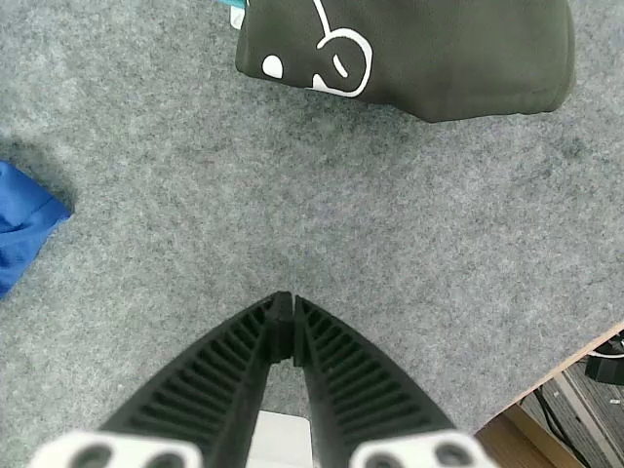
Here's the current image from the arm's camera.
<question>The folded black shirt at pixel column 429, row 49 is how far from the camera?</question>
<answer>18.6 centimeters</answer>
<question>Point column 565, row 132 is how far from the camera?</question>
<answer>24.7 centimeters</answer>
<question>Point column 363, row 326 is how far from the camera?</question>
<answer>25.0 centimeters</answer>
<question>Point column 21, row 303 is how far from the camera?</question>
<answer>24.2 centimeters</answer>
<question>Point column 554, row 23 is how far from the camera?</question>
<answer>18.2 centimeters</answer>
